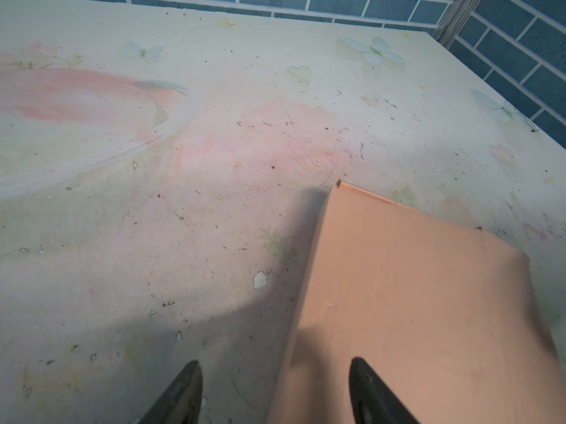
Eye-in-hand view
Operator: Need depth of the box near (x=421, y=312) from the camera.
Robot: About 5.1 inches.
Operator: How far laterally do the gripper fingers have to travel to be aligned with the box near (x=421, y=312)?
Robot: 3.2 inches to the right to line up with the box near (x=421, y=312).
